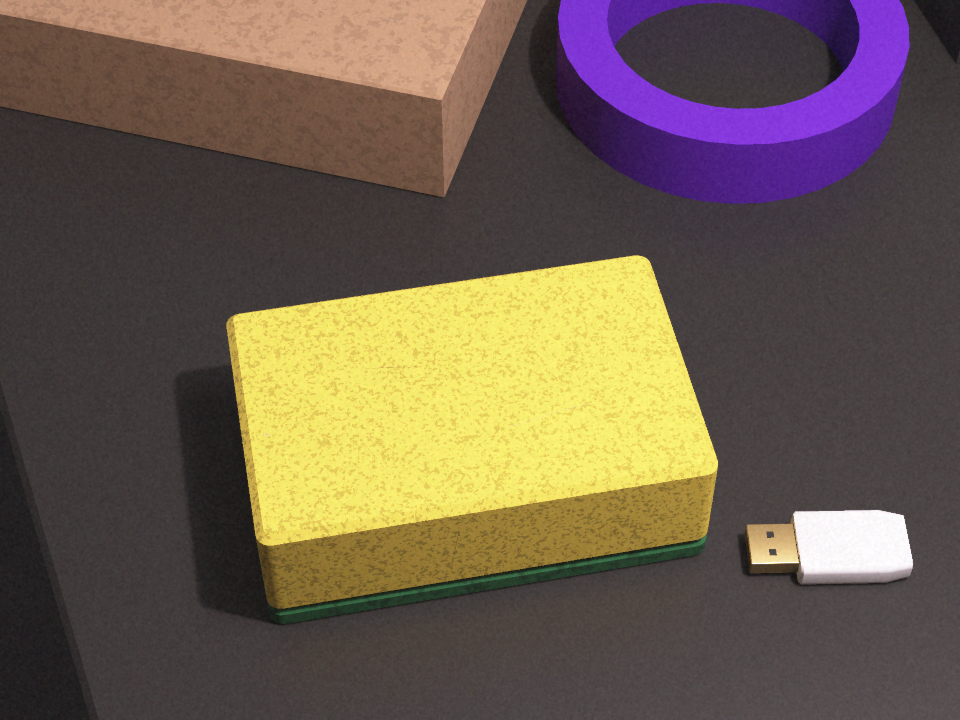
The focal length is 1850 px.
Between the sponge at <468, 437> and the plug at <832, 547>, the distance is 0.096 m.
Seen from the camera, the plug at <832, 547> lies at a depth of 0.459 m.
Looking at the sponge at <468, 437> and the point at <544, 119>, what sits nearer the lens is the sponge at <468, 437>.
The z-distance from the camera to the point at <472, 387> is 0.454 m.
